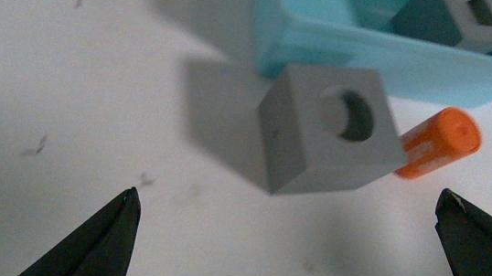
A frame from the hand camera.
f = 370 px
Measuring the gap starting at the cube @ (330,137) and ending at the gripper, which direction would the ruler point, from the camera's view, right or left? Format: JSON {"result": "left"}
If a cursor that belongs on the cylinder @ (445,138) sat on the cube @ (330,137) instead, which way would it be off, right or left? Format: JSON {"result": "left"}
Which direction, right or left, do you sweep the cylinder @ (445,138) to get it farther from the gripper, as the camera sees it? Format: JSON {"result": "right"}
